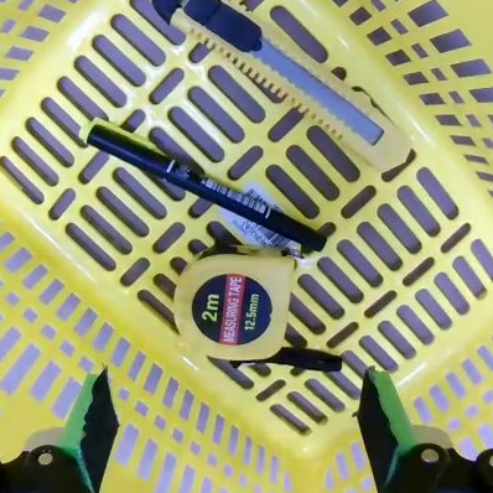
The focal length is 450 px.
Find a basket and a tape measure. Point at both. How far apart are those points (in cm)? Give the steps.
Basket: at (10, 261), depth: about 20.7 cm
Tape measure: at (233, 292), depth: about 21.5 cm
Difference in the image plane: about 11.3 cm
Depth difference = 21.5 - 20.7 = 0.8 cm
Distance = sqrt(difference in the image plane^2 + depth difference^2) = sqrt(11.3^2 + 0.8^2) = 11.3 cm
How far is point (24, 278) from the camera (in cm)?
20.8
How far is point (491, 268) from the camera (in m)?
0.23
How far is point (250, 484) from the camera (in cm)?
22.6
